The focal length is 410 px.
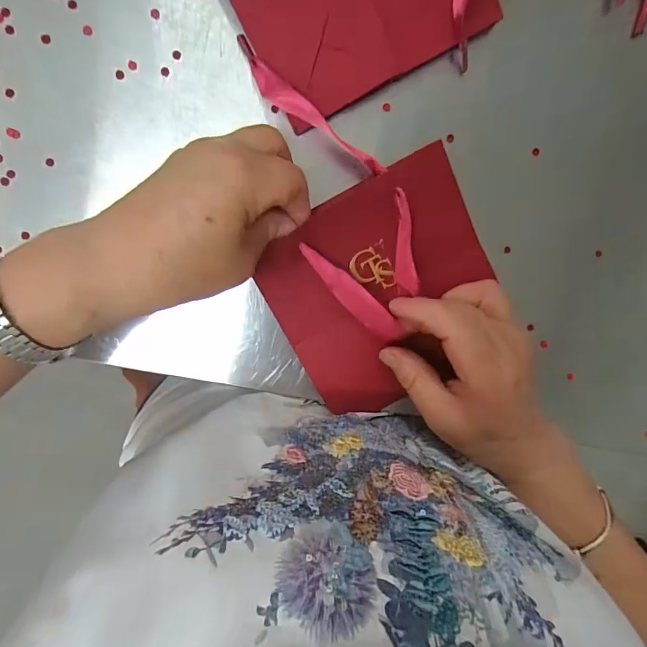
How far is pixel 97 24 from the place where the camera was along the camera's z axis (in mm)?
239

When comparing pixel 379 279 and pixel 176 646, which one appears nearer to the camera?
pixel 176 646

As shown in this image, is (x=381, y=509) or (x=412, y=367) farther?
(x=412, y=367)

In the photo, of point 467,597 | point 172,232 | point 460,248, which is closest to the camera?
point 467,597

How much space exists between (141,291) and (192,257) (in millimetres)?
26

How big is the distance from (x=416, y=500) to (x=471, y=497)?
0.125ft

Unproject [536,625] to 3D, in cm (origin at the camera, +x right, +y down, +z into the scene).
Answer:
(7.8, 11.1, 15.2)

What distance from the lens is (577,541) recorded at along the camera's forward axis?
0.804 ft

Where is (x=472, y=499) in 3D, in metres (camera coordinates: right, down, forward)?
(0.074, 0.088, 0.205)

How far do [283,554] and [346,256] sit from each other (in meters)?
0.172

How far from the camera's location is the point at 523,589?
0.161m

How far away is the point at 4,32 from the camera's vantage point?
0.236 m

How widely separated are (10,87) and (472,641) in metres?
0.354

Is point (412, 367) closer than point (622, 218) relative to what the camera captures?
Yes

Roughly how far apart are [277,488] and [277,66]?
9.00 inches

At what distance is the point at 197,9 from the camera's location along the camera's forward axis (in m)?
0.243

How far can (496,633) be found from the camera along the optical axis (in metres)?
0.148

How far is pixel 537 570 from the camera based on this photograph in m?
0.168

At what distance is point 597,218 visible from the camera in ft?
1.330

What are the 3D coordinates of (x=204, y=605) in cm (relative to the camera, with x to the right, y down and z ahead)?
(-3.9, 9.2, 13.5)

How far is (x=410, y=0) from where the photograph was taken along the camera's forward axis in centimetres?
23.6

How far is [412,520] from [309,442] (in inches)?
2.57

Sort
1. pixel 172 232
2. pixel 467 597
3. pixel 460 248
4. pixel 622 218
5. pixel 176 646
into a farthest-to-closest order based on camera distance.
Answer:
pixel 622 218 → pixel 460 248 → pixel 172 232 → pixel 467 597 → pixel 176 646
